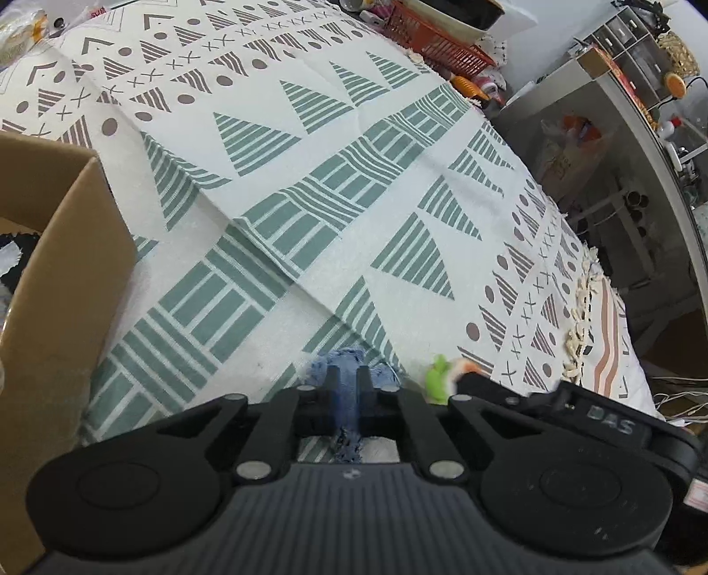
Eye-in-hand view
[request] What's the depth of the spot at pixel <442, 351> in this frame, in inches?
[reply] 9.3 in.
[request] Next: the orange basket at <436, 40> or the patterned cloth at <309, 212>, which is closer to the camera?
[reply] The patterned cloth.
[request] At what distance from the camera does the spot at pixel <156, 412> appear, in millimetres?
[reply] 147 mm.
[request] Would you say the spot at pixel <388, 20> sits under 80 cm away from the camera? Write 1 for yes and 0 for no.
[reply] 1
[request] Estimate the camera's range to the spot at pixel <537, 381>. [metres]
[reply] 0.288 m.
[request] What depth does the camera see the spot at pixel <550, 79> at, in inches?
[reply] 14.1 in.
